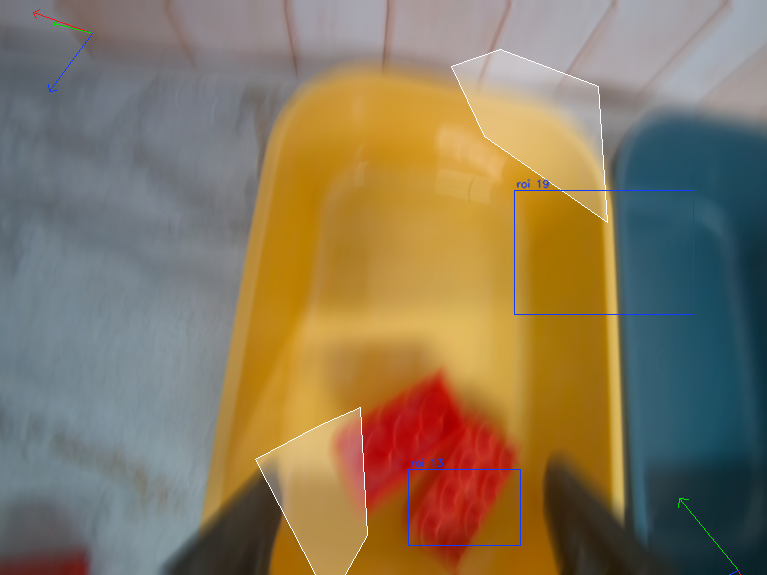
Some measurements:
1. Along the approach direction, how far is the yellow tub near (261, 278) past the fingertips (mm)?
57
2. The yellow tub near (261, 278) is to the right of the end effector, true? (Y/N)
N.
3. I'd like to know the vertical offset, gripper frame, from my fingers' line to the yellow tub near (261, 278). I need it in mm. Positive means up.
34
